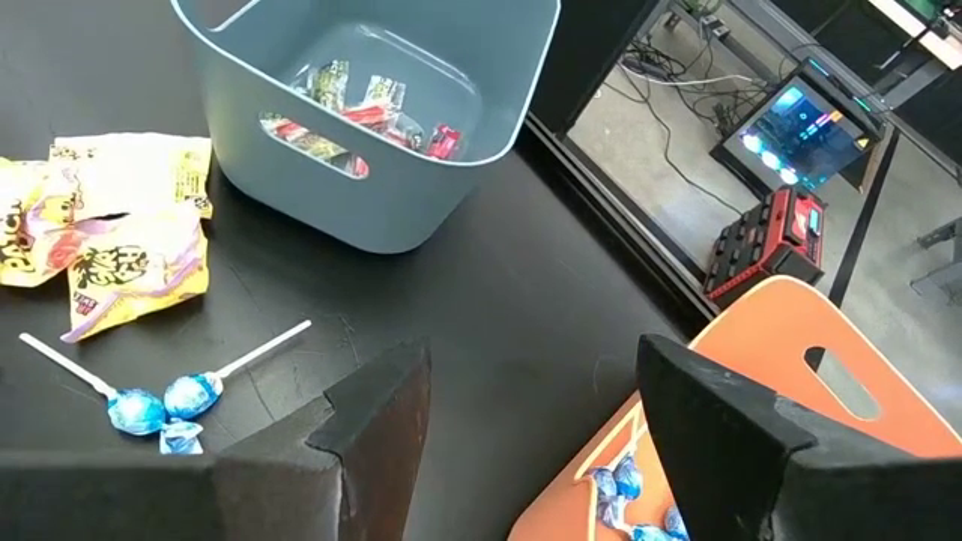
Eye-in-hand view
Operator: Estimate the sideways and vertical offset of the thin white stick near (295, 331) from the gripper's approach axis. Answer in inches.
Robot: Left by 4.9 inches, down by 3.0 inches.
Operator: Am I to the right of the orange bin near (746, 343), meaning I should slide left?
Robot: Nope.
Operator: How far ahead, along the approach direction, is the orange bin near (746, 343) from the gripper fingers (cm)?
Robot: Approximately 21.3 centimeters.
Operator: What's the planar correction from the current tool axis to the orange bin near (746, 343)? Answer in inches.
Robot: Right by 6.9 inches, down by 4.5 inches.
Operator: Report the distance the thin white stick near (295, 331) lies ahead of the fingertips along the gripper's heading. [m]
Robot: Approximately 0.160 meters.
